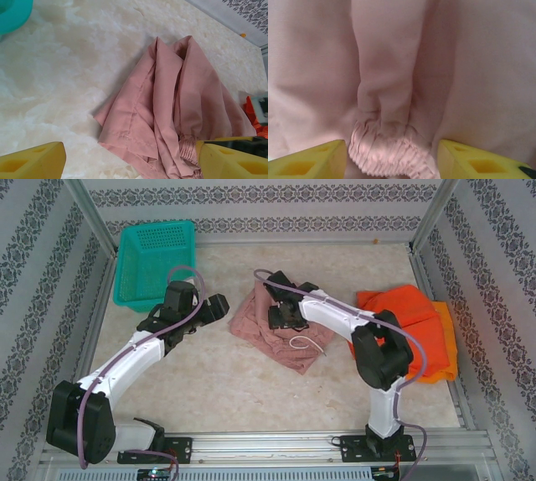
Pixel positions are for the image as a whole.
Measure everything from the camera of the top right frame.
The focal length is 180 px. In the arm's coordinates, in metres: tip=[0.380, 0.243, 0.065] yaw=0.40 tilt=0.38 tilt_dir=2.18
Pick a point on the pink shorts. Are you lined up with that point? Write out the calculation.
Pink shorts: pixel (395, 61)
Going straight down, the gripper lands at: (393, 142)
Error right in the picture ≈ 0.001 m
Error up in the picture ≈ 0.046 m
Picture right, in the arm's axes = (cos(yaw), sin(yaw)) = (cos(0.40), sin(0.40)) = (0.921, 0.389)
Picture up, in the arm's axes = (-sin(yaw), cos(yaw)) = (-0.389, 0.921)
Move = error right × picture right + error up × picture up = 0.001 × (0.921, 0.389) + 0.046 × (-0.389, 0.921) = (-0.017, 0.043) m
Goal = tip + move = (0.380, 0.243) + (-0.017, 0.043) = (0.363, 0.286) m
Length of the move = √((-0.017)² + 0.043²) = 0.046 m
Lined up (within 0.02 m)? 0.046 ≥ 0.02, so no
